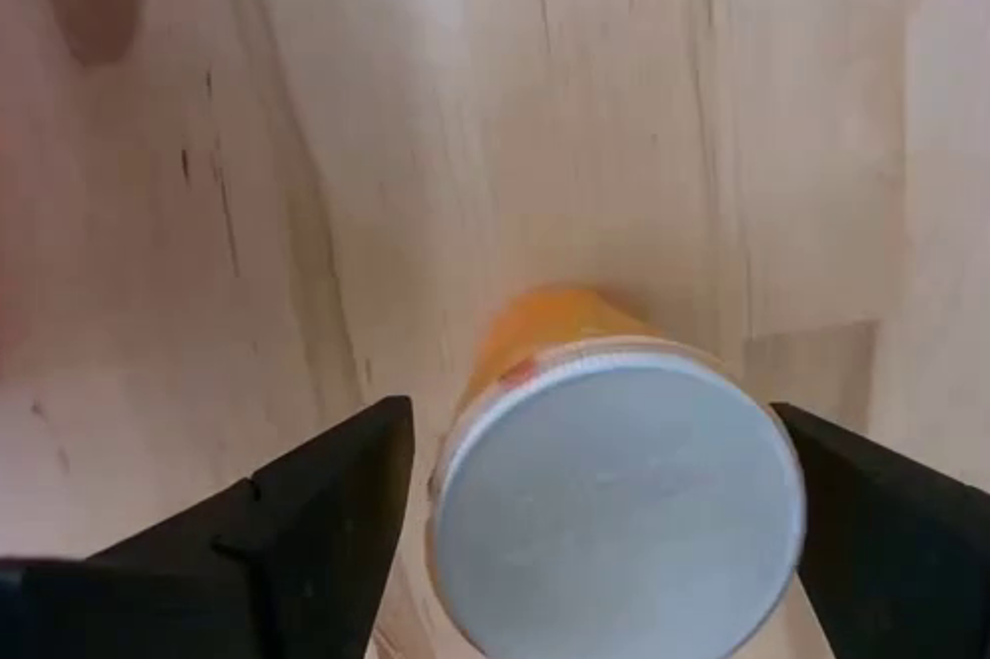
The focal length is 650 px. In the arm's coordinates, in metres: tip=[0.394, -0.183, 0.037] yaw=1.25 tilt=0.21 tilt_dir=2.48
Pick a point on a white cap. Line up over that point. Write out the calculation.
White cap: pixel (613, 508)
Spot straight below the gripper: (597, 435)
Offset right in the image ≈ -0.004 m
Offset up in the image ≈ 0.003 m
Image right, in the arm's axes = (cos(yaw), sin(yaw)) = (cos(1.25), sin(1.25)) = (0.315, 0.949)
Image up, in the arm's axes = (-sin(yaw), cos(yaw)) = (-0.949, 0.315)
Move = offset right · image right + offset up · image up = -0.004 · (0.315, 0.949) + 0.003 · (-0.949, 0.315) = (-0.004, -0.003) m
New position = tip + move = (0.394, -0.183) + (-0.004, -0.003) = (0.390, -0.186) m
Distance to move = √((-0.004)² + (-0.003)²) = 0.005 m
Lined up to begin with (within 0.02 m)? 0.005 < 0.02, so yes
